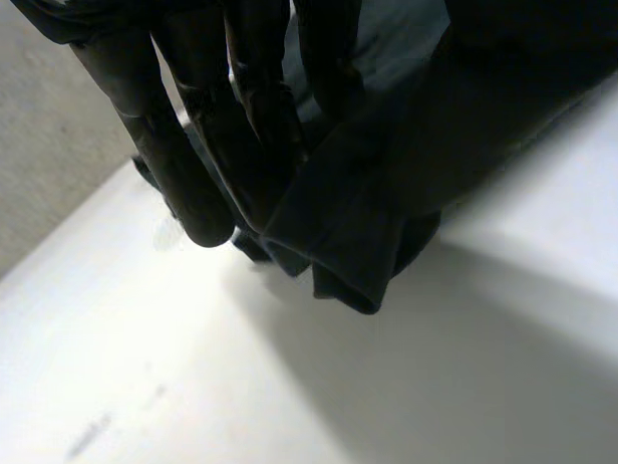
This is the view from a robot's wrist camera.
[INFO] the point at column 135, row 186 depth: 561 millimetres
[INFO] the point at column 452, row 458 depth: 112 millimetres
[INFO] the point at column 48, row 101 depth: 622 millimetres
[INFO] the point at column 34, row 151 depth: 630 millimetres
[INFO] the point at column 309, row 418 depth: 144 millimetres
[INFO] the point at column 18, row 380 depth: 311 millimetres
